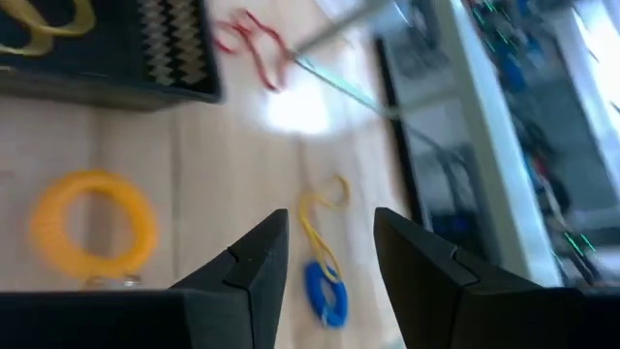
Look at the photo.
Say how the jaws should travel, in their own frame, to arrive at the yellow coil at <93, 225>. 11.6 centimeters left, 2.2 centimeters down, 3.8 centimeters forward.
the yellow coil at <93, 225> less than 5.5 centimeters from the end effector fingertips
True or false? False.
